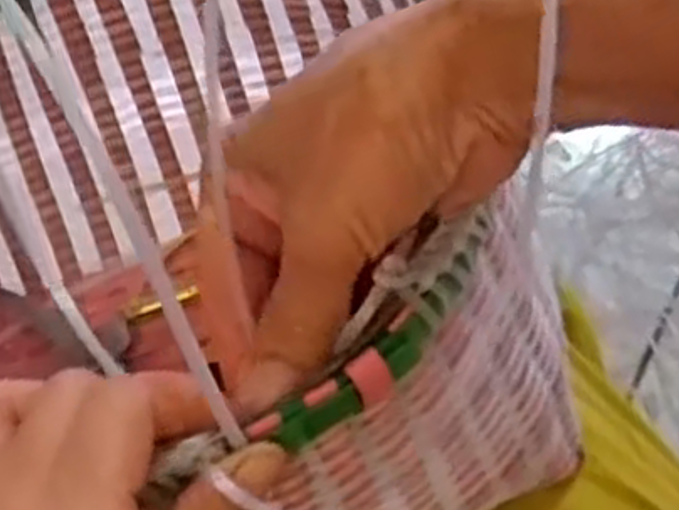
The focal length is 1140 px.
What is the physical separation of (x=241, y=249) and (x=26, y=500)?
9.2cm

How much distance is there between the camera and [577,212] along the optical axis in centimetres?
92.8

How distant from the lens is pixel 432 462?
367 millimetres

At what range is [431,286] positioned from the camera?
311mm

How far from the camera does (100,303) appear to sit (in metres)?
0.542

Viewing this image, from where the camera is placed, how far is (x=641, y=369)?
905mm

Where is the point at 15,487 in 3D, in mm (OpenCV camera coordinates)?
(-77, 54, 276)

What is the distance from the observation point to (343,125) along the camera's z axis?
0.284 metres

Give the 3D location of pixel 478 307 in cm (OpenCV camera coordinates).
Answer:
(4.3, 1.6, 35.5)

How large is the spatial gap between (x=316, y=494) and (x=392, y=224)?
9.0 centimetres

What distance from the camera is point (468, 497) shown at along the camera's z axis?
39.5 cm

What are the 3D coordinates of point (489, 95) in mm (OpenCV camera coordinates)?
(38, -41, 287)

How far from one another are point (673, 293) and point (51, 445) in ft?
2.407

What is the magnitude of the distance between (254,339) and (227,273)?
0.065ft

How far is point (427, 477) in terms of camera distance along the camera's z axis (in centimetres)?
37.1

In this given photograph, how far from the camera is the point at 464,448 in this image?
0.379 m
